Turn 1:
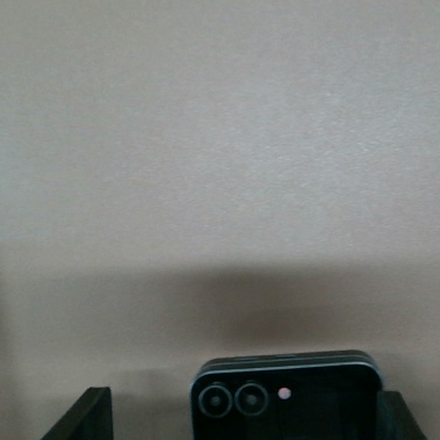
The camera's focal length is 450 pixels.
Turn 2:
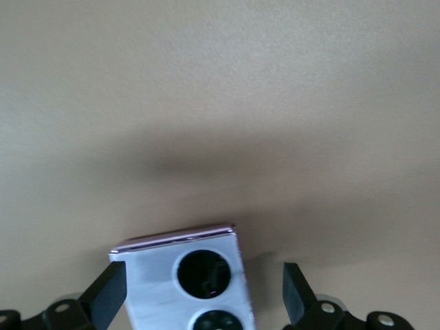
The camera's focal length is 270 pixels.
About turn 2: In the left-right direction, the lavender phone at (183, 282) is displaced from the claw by 0.5 in to the left.
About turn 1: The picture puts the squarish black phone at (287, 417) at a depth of 6.4 in.
